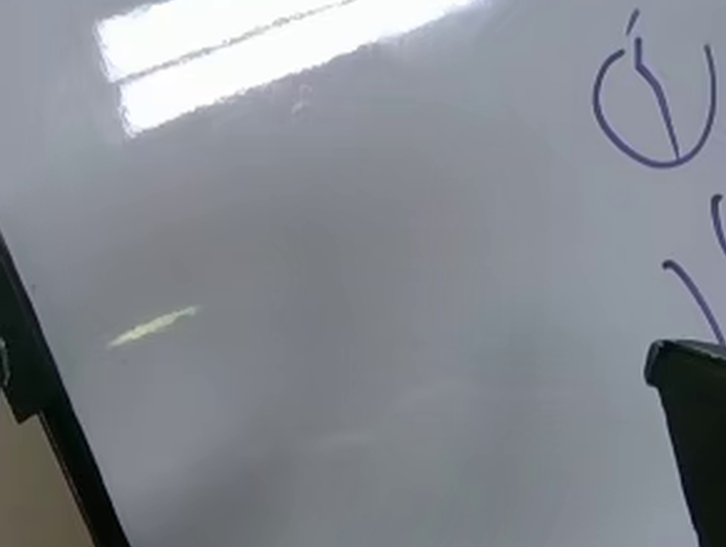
Between the surface at <180, 368> and the surface at <502, 218>, the greater distance from the camera belongs to the surface at <502, 218>.
Measured from the camera, the surface at <500, 288> is 0.186 meters away.
The Euclidean distance from the surface at <180, 368> to the surface at <500, 288> measures 0.062 meters.
Seen from the camera, the surface at <328, 410> lies at a depth of 0.170 meters.
The surface at <250, 166> lies at roughly 0.167 meters from the camera.
The real-world distance between the surface at <510, 228> and the surface at <482, 293> is approximately 0.014 meters.
The depth at the surface at <510, 228> is 0.188 meters.
